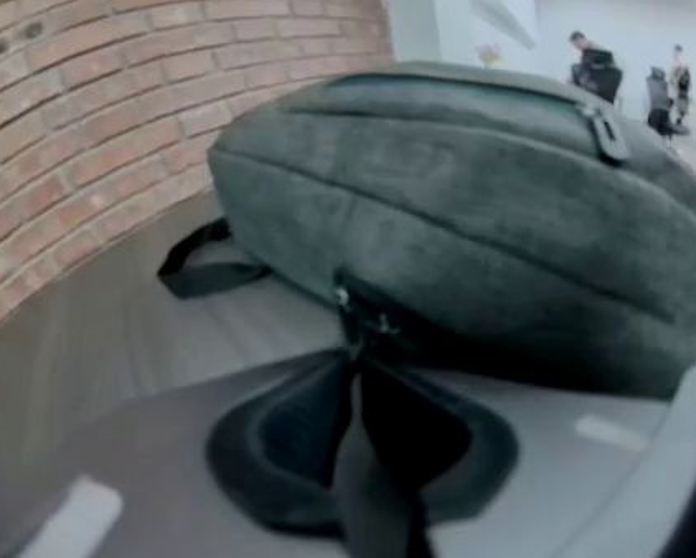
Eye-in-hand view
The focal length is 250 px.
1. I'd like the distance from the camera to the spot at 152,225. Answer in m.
0.402
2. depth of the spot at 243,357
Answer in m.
0.168
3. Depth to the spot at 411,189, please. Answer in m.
0.086
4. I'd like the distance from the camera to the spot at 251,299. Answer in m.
0.210
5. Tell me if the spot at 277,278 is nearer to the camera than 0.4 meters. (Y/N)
Y
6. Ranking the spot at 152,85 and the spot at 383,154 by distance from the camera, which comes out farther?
spot at 152,85
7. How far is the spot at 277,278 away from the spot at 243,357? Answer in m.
0.082
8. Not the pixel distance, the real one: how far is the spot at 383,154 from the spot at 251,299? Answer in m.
0.168
